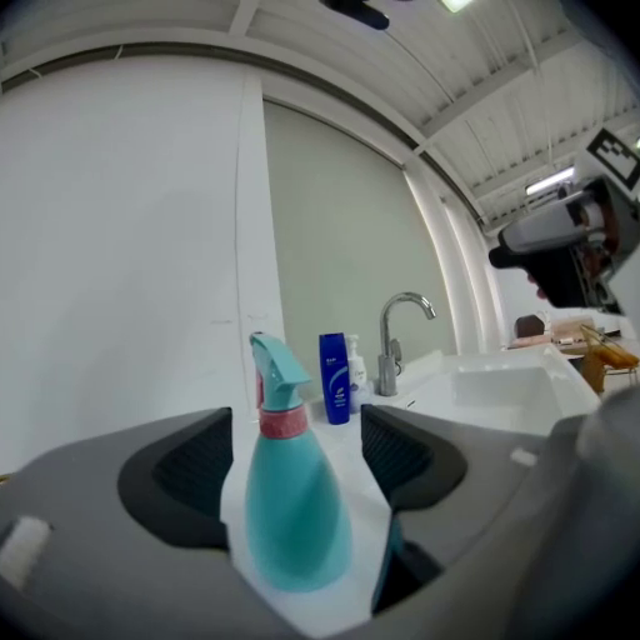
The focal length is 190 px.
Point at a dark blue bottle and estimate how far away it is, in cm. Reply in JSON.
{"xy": [333, 343], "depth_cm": 35.2}
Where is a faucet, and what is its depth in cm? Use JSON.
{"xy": [388, 388], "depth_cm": 44.1}
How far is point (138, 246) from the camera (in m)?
0.288
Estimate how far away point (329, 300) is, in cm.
65.5
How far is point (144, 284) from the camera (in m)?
0.286
